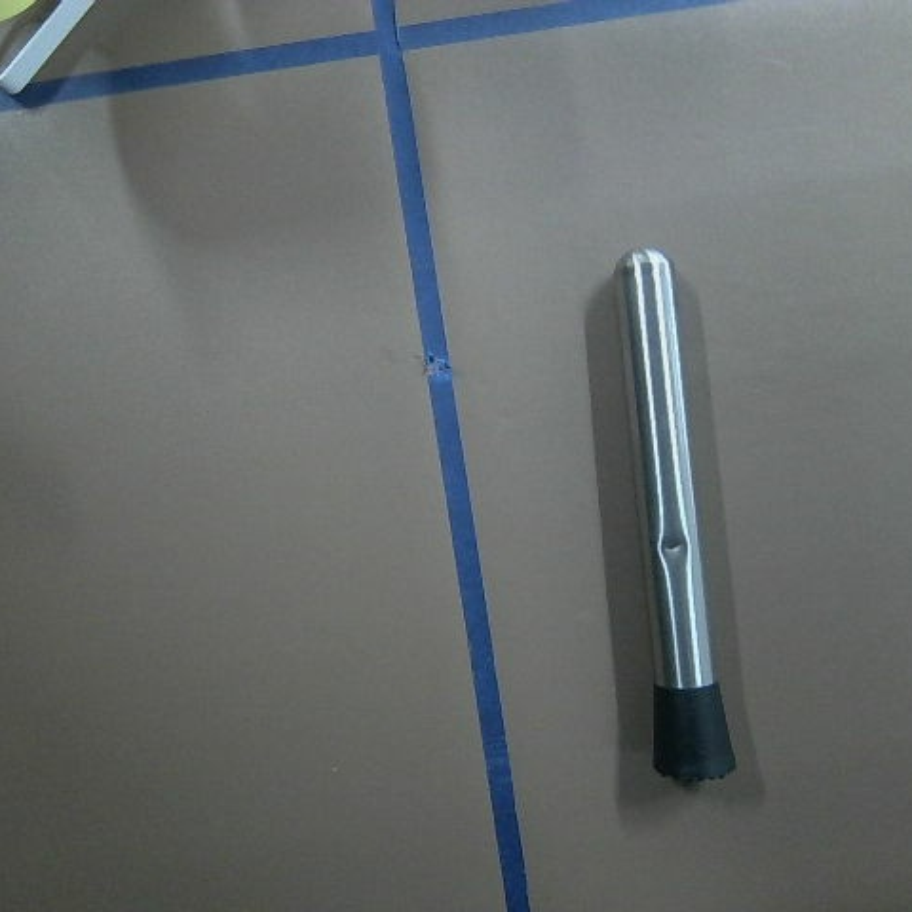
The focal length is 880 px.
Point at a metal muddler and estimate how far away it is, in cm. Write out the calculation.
Pixel: (694, 751)
Edge pixels: (629, 254), (696, 780)
Apparent span = sqrt((696 - 629)^2 + (780 - 254)^2) = 530 px
Physical span: about 20.6 cm
Distance = focal length * physical span / apparent span = 880 * 20.6 / 530 = 34.2 cm
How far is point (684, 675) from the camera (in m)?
0.344
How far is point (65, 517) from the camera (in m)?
0.362
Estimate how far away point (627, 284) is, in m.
0.348
